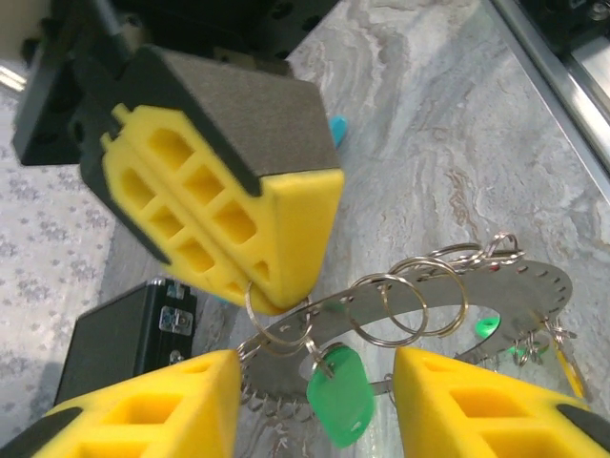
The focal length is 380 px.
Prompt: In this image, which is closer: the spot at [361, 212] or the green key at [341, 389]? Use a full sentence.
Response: In the depth comparison of the spot at [361, 212] and the green key at [341, 389], the closer one is the green key at [341, 389].

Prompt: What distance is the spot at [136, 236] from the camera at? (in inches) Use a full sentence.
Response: The spot at [136, 236] appears at a camera distance of 4.3 inches.

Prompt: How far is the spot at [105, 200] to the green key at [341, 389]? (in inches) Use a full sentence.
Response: Going straight from the spot at [105, 200] to the green key at [341, 389] covers 3.6 inches.

